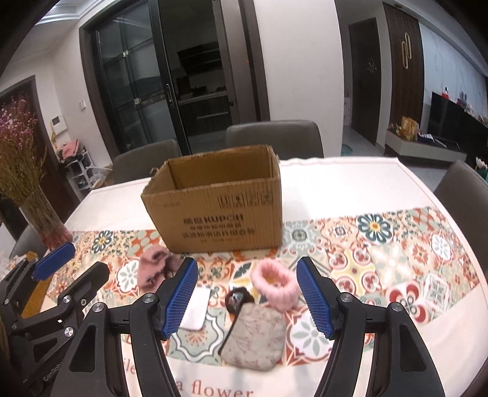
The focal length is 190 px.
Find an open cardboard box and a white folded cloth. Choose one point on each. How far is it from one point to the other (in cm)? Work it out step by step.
Open cardboard box: pixel (217, 211), depth ≈ 29.2 cm
White folded cloth: pixel (197, 308), depth ≈ 27.6 cm
Gap across the image ≈ 16.7 cm
Depth gap = 29.2 - 27.6 = 1.6 cm
Distance = sqrt(gap across the image^2 + depth gap^2) = sqrt(16.7^2 + 1.6^2) = 16.8 cm
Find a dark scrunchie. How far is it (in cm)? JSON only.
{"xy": [238, 301], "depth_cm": 26.6}
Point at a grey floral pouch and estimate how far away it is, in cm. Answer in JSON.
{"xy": [255, 337], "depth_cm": 22.2}
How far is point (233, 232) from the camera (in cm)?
32.2
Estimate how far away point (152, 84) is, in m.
1.157
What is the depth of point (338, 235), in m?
0.354
